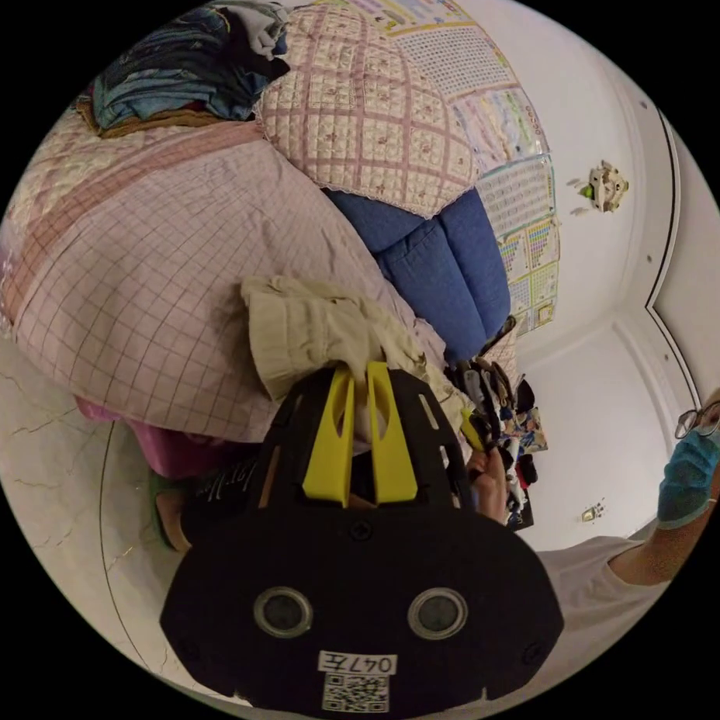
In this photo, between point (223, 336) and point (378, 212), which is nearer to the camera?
point (223, 336)

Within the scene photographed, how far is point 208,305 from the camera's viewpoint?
308mm

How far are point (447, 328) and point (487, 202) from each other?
1331mm

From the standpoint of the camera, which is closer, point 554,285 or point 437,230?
point 437,230

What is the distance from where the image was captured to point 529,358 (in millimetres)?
3550

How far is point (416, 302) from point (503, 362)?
193.6cm

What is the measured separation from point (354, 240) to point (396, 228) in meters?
0.303

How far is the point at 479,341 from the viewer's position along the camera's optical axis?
84.37 inches

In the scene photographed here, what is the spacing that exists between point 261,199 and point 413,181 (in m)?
0.853

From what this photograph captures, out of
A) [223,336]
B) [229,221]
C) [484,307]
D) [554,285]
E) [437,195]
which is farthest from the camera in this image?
[554,285]

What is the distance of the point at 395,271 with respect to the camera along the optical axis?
4.451 ft

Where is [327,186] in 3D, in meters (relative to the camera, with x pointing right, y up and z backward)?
(-0.165, 0.861, -0.885)

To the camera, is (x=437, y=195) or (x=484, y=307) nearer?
(x=437, y=195)

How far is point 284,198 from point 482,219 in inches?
54.61

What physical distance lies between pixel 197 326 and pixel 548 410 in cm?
488.4

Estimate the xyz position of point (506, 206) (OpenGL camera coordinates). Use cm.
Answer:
(142.4, 151.9, -154.1)

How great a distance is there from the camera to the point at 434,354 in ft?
5.530

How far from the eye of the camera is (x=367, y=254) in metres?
1.176

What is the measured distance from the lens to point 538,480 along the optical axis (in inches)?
108.25

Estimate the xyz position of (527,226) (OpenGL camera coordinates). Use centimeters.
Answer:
(179.0, 145.1, -167.6)

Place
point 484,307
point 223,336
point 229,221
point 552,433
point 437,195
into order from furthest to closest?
1. point 552,433
2. point 484,307
3. point 437,195
4. point 229,221
5. point 223,336

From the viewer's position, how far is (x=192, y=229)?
0.998ft

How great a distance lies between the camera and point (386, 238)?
1219mm
